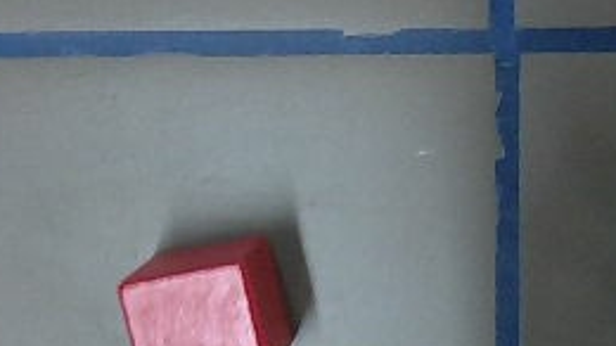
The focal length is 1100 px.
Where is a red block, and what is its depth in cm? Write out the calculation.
Pixel: (207, 309)
Opposite edges: (131, 334), (285, 303)
Apparent span = sqrt((285 - 131)^2 + (334 - 303)^2) = 157 px
Real span ≈ 6.2 cm
Depth = focal length * real span / apparent span = 1100 * 6.2 / 157 = 43.4 cm
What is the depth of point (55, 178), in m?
0.442
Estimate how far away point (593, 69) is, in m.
0.426
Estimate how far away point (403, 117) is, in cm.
43.2
